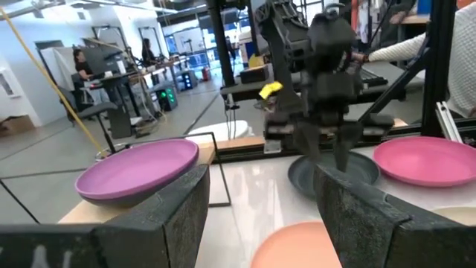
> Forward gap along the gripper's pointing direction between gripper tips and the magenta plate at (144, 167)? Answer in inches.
11.3 inches
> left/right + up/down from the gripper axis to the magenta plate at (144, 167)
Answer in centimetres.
left: 18.1 centimetres, down: 14.2 centimetres
